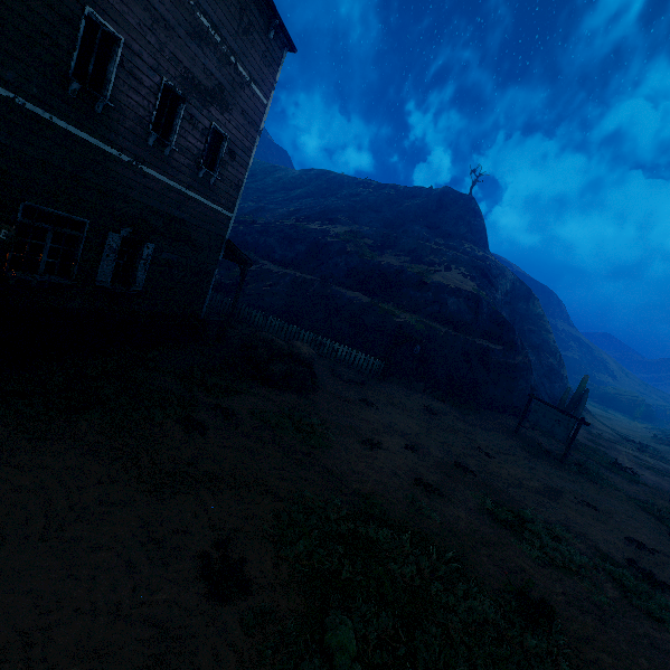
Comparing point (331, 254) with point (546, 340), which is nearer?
point (331, 254)

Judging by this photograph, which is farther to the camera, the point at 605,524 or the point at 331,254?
the point at 331,254

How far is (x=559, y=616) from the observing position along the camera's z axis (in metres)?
6.04

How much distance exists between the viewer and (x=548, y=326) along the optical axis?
4232cm

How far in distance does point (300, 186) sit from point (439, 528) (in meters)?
56.3

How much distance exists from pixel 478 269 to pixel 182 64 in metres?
30.8

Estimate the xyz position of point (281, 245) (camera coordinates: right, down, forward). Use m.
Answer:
(-4.90, -8.21, 32.86)

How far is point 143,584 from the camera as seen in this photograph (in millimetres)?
4075

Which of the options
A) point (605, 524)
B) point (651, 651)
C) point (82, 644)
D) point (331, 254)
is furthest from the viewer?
point (331, 254)

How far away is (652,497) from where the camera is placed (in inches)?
633

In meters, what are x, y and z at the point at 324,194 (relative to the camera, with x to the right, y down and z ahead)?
(-1.46, -20.95, 53.32)

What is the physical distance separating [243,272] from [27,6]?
944 cm

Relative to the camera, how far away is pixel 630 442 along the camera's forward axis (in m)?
31.8

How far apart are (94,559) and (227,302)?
56.2 feet

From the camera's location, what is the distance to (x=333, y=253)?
99.7 ft

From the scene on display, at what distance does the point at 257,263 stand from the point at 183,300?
690 inches

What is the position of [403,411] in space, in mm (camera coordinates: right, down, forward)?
(2848, 3165, 14879)

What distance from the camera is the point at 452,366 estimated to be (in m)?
20.9

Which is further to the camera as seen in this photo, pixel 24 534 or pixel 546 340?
pixel 546 340

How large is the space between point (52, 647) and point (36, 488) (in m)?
2.20

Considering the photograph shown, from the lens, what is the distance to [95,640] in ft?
11.2

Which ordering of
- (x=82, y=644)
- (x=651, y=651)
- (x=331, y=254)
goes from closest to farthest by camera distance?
(x=82, y=644)
(x=651, y=651)
(x=331, y=254)

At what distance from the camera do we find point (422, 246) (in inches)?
1379
